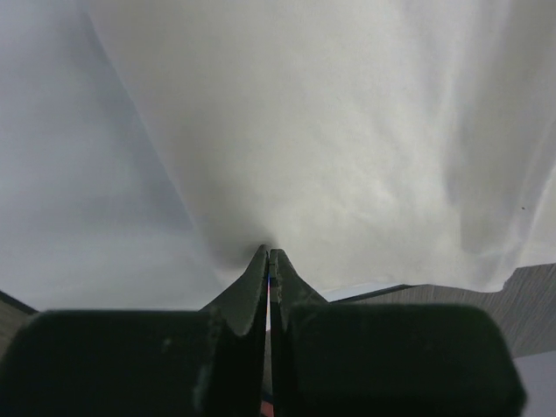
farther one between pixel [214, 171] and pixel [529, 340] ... pixel [529, 340]
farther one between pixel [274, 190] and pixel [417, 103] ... pixel [274, 190]
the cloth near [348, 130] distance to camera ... 4.8 inches
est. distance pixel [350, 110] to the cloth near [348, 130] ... 0.3 inches
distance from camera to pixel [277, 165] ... 5.1 inches
